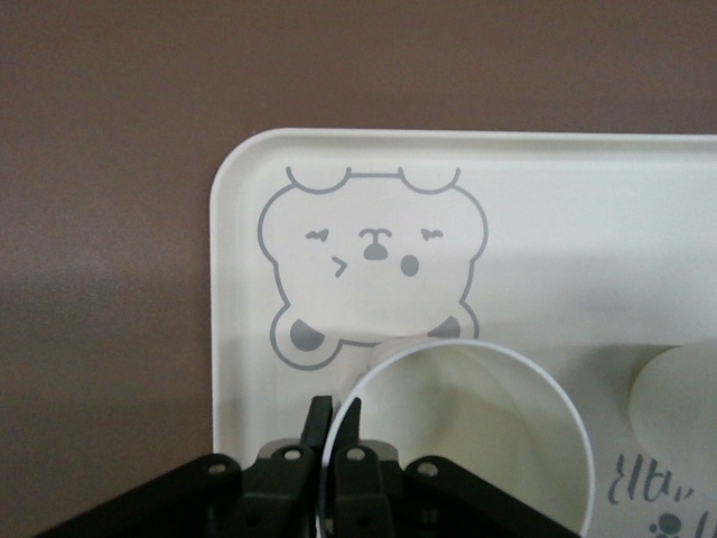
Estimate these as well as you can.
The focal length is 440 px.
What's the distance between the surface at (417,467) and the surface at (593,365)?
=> 132 mm
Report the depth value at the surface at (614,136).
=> 197 mm
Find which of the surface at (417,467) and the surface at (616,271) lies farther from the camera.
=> the surface at (616,271)
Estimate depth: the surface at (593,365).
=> 204 mm
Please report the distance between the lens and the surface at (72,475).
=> 189 mm
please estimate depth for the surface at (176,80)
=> 193 mm
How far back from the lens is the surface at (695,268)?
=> 207 mm
